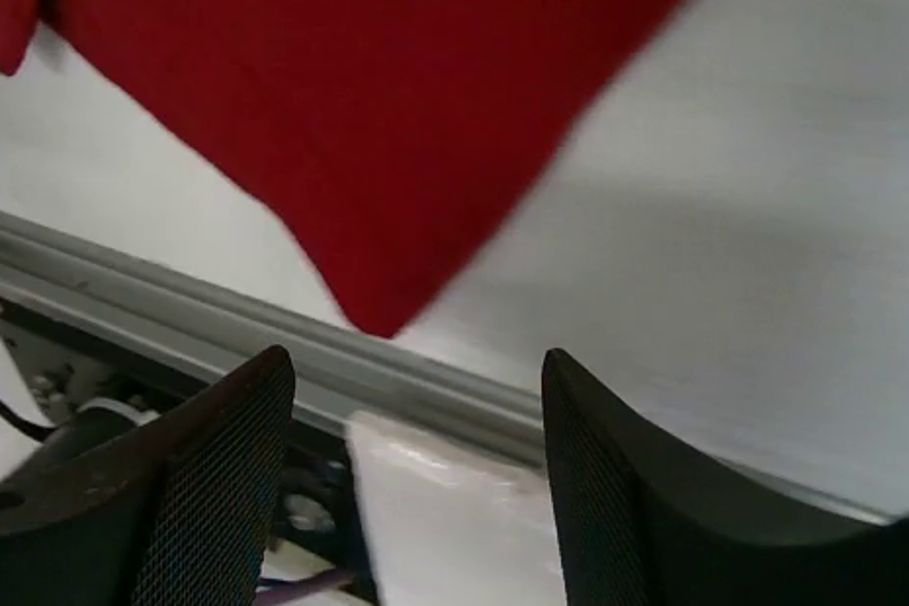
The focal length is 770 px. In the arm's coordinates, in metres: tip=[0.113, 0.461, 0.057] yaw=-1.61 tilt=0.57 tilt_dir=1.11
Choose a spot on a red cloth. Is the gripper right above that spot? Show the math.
Red cloth: pixel (372, 2)
Spot straight below the gripper: (514, 258)
Offset right in the image ~ -0.034 m
Offset up in the image ~ 0.055 m
Image right, in the arm's axes = (cos(yaw), sin(yaw)) = (cos(-1.61), sin(-1.61)) = (-0.039, -0.999)
Image up, in the arm's axes = (-sin(yaw), cos(yaw)) = (0.999, -0.039)
Move = offset right * image right + offset up * image up = -0.034 * (-0.039, -0.999) + 0.055 * (0.999, -0.039) = (0.056, 0.032) m
Goal = tip + move = (0.113, 0.461) + (0.056, 0.032) = (0.169, 0.493) m
Length of the move = sqrt(0.056**2 + 0.032**2) = 0.064 m
Lined up (within 0.02 m)? 0.064 >= 0.02, so no
